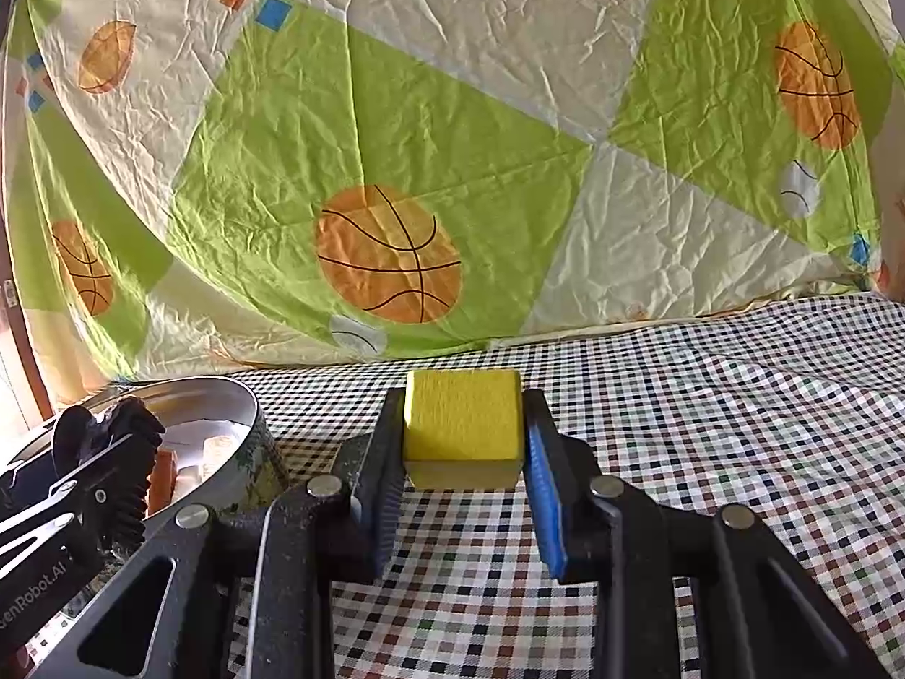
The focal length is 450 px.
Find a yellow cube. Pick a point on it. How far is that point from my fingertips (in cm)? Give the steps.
Where the fingertips would meet: pixel (464, 409), depth ≈ 12.9 cm
Yellow cube: pixel (461, 416), depth ≈ 10.5 cm
Ahead = object depth - fingertip depth = 10.5 - 12.9 = -2.4 cm
Right of the fingertips ≈ -0.1 cm
Down from the fingertips ≈ -0.5 cm
Total distance = √(ahead² + right² + down²) = √((-2.4)² + (-0.1)² + (-0.5)²) = 2.5 cm
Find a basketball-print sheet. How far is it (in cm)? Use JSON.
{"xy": [562, 61], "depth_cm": 40.5}
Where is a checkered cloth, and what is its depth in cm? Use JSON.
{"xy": [815, 407], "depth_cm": 25.1}
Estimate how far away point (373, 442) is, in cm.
9.1
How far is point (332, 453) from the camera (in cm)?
34.4
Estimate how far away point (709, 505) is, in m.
0.20
